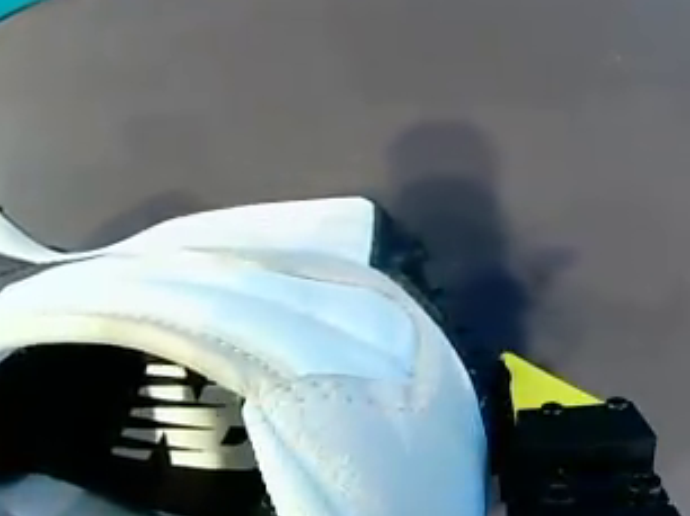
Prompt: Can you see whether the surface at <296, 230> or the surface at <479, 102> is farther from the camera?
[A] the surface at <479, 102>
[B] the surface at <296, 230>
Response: A

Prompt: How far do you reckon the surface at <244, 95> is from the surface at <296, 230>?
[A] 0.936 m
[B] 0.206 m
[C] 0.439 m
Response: B

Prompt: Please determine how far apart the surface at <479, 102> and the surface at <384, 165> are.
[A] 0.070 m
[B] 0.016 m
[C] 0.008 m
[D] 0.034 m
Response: A

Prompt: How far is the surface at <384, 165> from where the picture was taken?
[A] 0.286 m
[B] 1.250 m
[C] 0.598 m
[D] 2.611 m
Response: A

